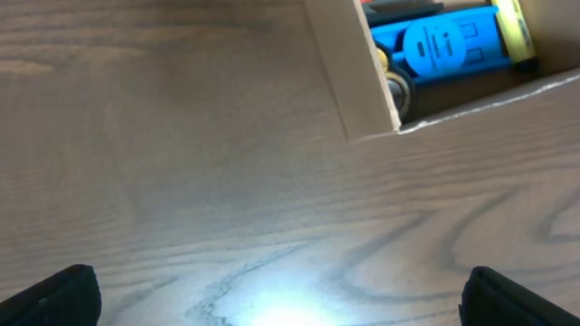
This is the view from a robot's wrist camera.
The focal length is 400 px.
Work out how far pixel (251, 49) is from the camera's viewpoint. I'd say 0.324 m.
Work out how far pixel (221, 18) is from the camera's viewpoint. I'd say 0.321 m.
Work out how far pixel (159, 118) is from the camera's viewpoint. I'd say 0.312 m.
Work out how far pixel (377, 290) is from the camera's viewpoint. I'd say 0.337 m.
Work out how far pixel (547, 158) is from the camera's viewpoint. I'd say 0.363 m.
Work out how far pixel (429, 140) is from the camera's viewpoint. I'd say 0.346 m.
